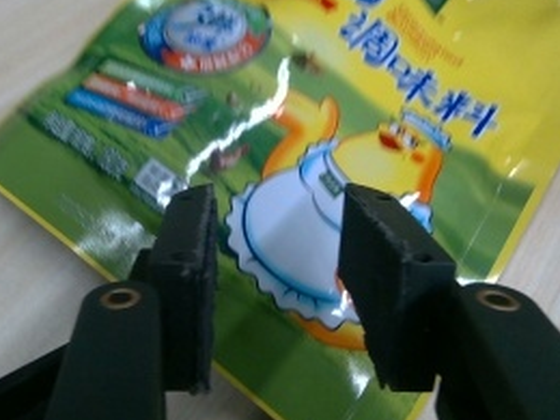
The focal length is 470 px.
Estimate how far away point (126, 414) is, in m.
0.05
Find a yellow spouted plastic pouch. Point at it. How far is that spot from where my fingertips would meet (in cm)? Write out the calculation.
Where the fingertips would meet: pixel (281, 220), depth ≈ 11.2 cm
Yellow spouted plastic pouch: pixel (313, 63), depth ≈ 14.4 cm
Ahead = object depth - fingertip depth = 14.4 - 11.2 = 3.2 cm
Right of the fingertips ≈ 1.3 cm
Down from the fingertips ≈ -4.7 cm
Total distance = sqrt(ahead^2 + right^2 + down^2) = sqrt(3.2^2 + 1.3^2 + (-4.7)^2) = 5.8 cm
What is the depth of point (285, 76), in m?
0.14
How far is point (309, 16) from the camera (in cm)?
15.3
